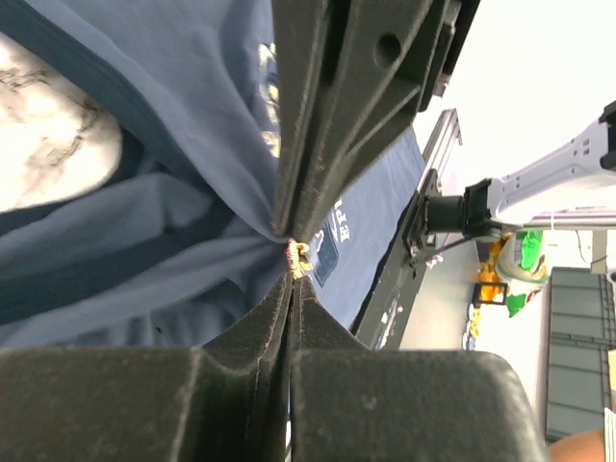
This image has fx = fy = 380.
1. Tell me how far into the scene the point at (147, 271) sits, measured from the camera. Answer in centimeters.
16.3
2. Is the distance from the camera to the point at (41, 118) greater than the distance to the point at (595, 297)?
No.
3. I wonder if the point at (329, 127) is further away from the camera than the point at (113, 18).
No.
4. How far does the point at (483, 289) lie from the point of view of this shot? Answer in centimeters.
102.2
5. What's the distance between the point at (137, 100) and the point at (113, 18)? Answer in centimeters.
5.5
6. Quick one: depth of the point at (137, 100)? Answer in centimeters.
17.3
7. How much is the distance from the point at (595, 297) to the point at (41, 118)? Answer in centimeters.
304.6
